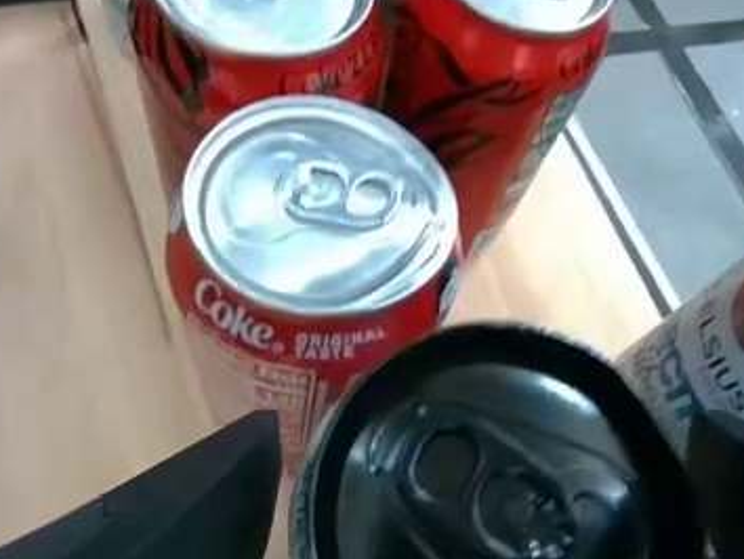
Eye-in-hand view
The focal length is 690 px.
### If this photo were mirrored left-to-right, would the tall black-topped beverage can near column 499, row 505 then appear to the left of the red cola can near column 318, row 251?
Yes

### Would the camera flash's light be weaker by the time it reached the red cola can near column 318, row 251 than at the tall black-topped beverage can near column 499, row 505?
Yes

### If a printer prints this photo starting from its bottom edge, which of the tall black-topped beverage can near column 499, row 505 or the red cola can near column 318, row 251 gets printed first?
The tall black-topped beverage can

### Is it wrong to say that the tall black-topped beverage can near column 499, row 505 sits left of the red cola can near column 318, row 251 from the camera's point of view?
Yes

